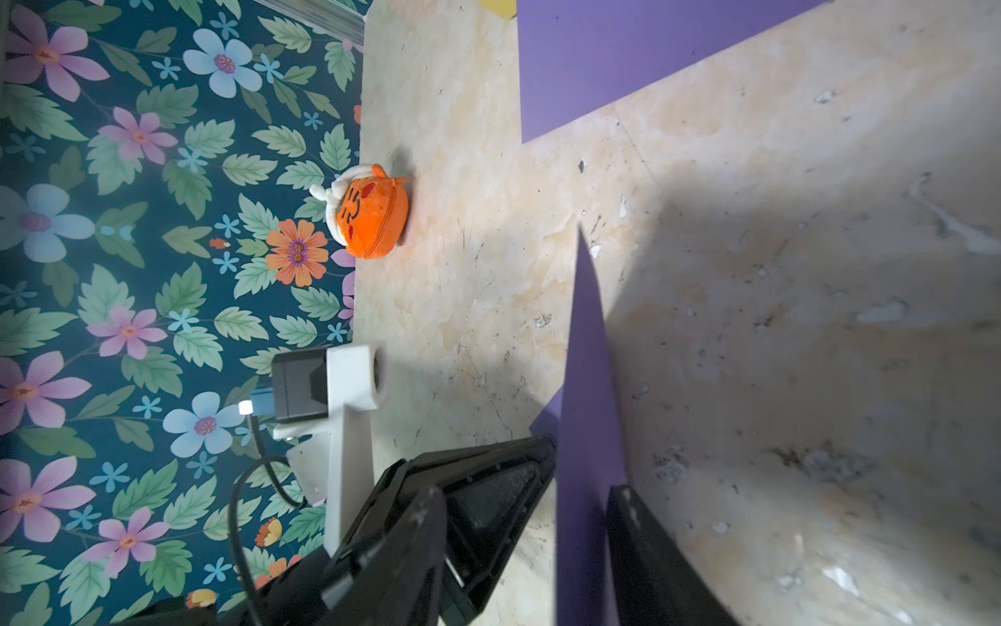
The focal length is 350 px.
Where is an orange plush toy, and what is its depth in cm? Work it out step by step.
Position in the image: (366, 201)
Edges: (351, 167), (389, 251)
Apparent span = √((389 − 351)² + (251 − 167)²) = 92 px
Physical span ≈ 9.4 cm
Distance = focal length × physical span ÷ apparent span = 350 × 9.4 ÷ 92 = 35.8 cm
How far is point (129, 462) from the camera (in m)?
0.48
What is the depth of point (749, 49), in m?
0.13
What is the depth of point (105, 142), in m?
0.47
